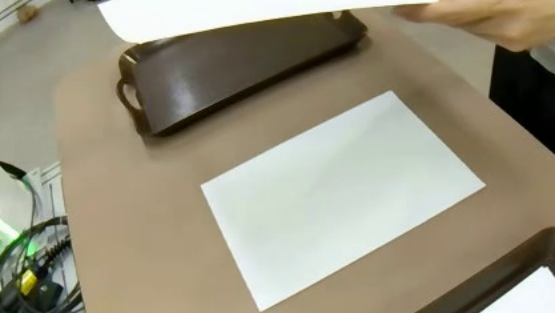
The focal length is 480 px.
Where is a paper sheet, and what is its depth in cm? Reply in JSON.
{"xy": [366, 176], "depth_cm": 58.2}
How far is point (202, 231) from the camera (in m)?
0.572
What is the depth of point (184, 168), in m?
0.639
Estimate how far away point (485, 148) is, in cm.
58.3
